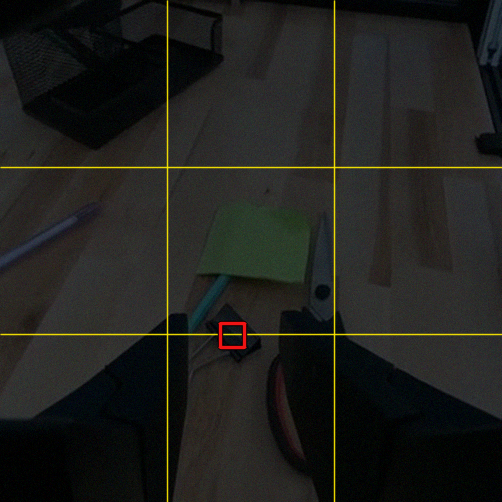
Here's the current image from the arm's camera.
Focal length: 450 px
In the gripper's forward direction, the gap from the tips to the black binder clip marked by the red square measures 6.0 inches.
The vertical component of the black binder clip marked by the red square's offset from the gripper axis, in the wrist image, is 3.5 inches down.
